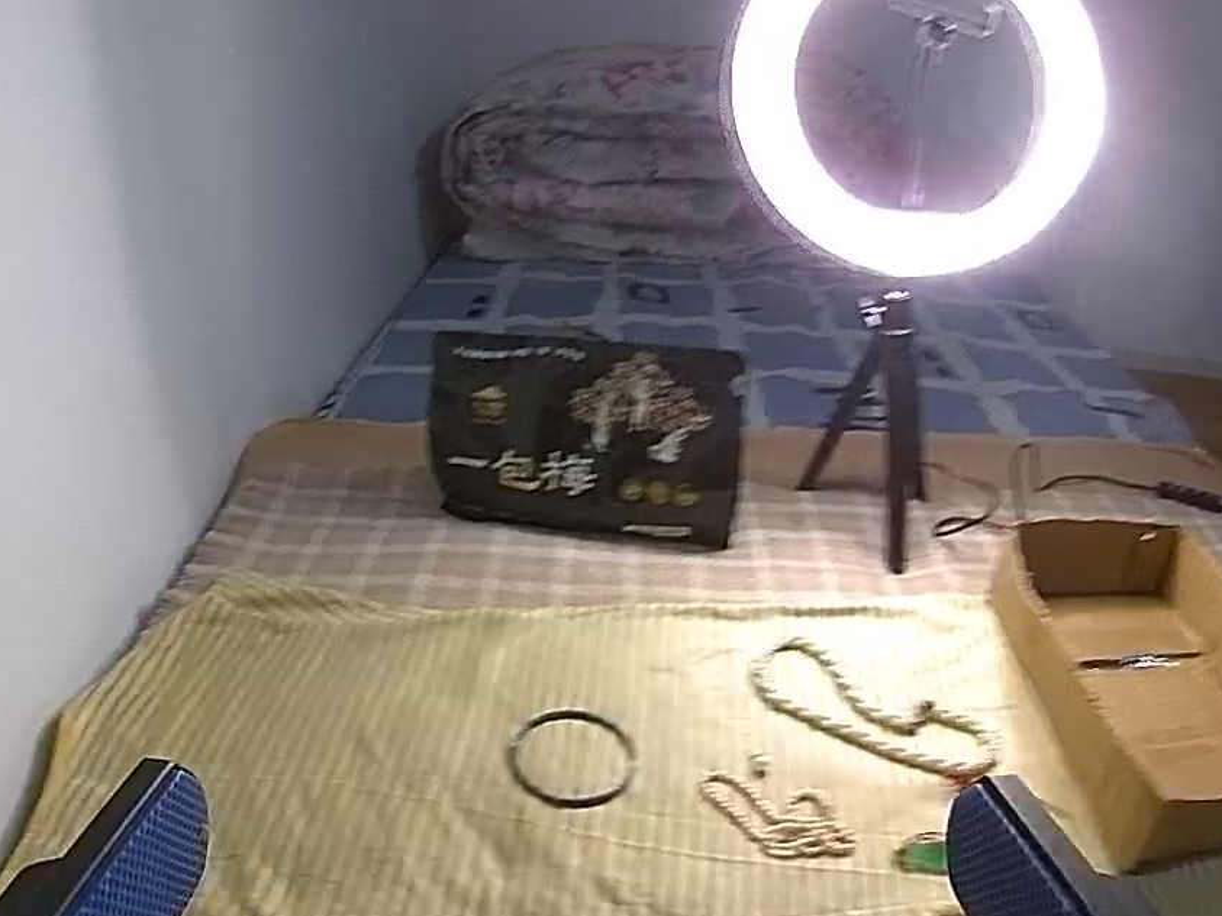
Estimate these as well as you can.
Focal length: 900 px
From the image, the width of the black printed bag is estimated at 14 cm.
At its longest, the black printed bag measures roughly 24 cm.
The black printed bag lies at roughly 66 cm from the camera.
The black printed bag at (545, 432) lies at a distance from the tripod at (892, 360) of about 26 cm.
